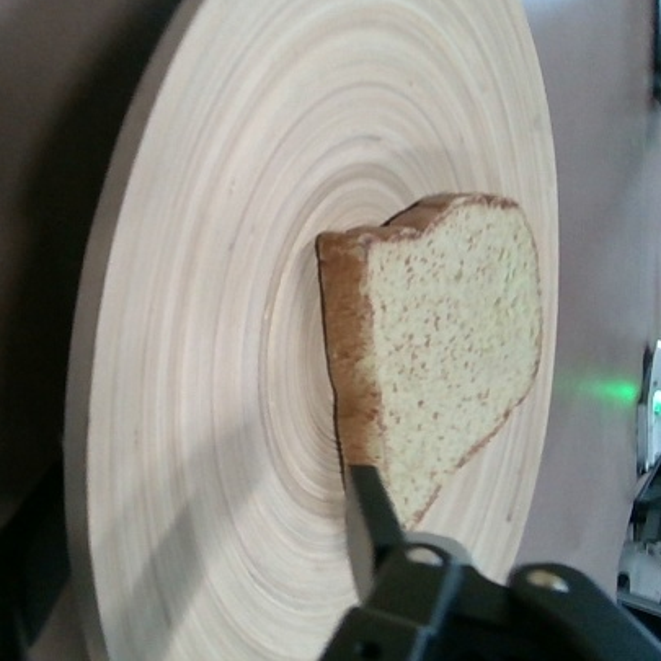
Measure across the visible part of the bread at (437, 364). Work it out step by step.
Physical size ≈ 11.6 cm
Edges: (422, 199), (448, 481)
Size in the image = sqrt((448 - 422)^2 + (481 - 199)^2) = 283 px
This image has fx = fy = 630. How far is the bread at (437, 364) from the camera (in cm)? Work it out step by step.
Distance = focal length * physical size / size in the image = 630 * 11.6 / 283 = 25.8 cm
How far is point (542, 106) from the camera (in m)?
0.32
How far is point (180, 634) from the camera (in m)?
0.15
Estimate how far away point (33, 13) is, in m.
0.14
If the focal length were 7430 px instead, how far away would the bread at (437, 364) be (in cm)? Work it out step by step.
Distance = focal length * physical size / size in the image = 7430 * 11.6 / 283 = 304.6 cm
